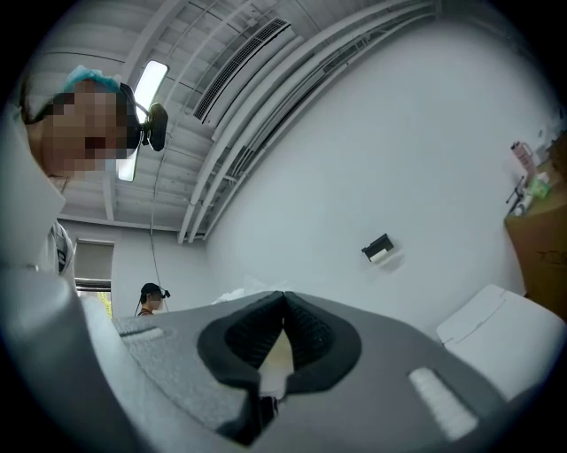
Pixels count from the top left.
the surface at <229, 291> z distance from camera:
70.6 in.
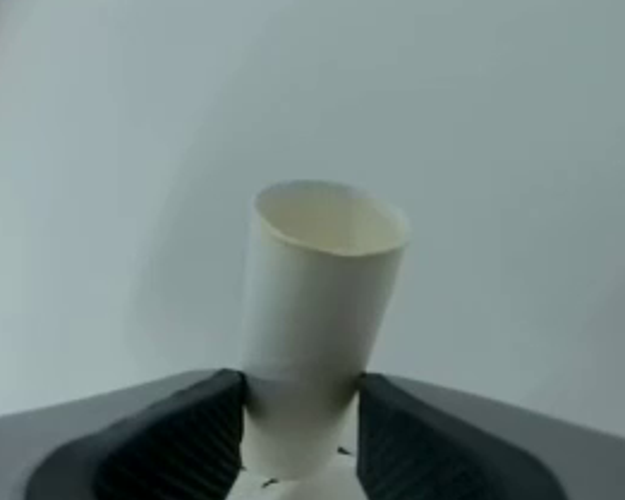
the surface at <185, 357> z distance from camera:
12.3 in.
